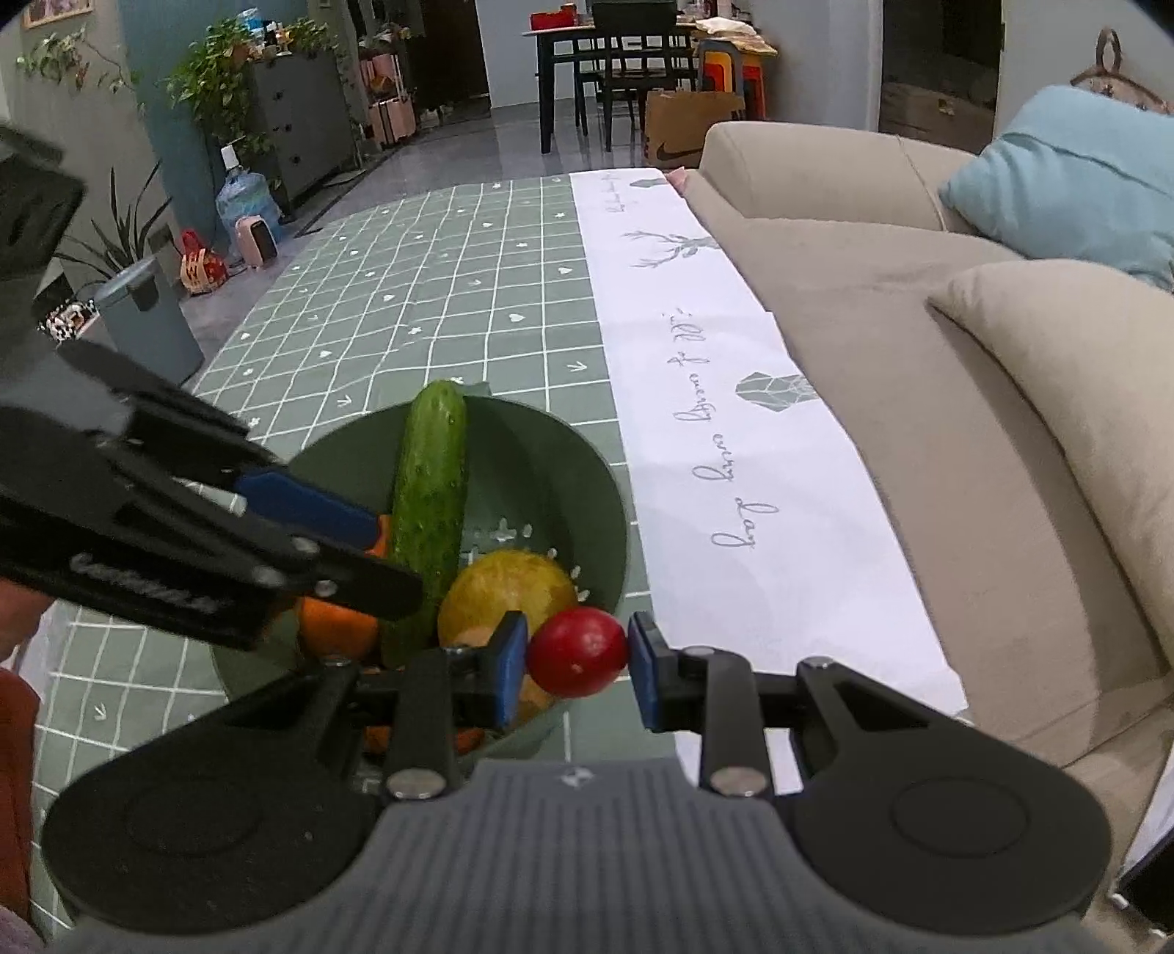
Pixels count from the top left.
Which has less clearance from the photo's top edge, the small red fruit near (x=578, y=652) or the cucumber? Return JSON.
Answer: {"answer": "the cucumber"}
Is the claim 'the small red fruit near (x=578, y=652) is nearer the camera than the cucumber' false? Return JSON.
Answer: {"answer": "no"}
